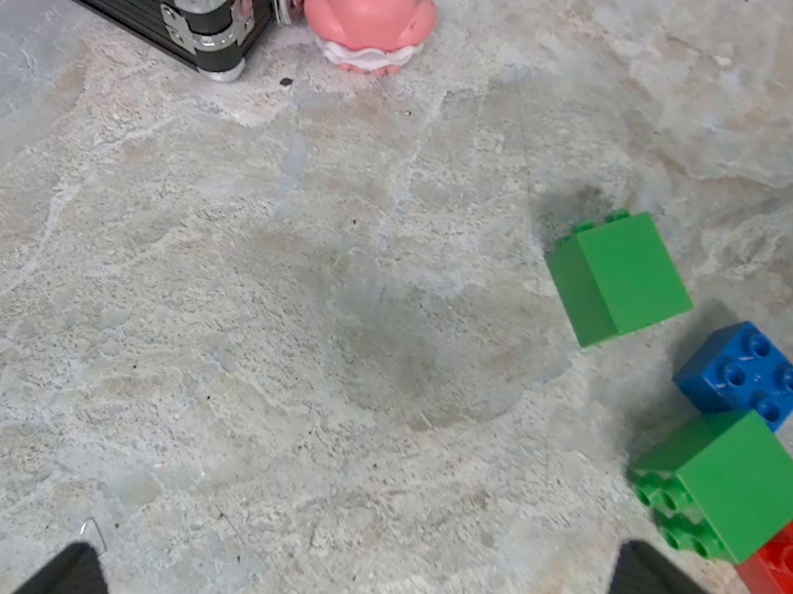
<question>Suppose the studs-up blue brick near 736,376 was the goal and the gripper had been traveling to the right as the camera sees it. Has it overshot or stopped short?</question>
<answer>stopped short</answer>
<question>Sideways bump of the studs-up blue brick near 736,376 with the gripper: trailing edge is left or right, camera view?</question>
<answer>left</answer>
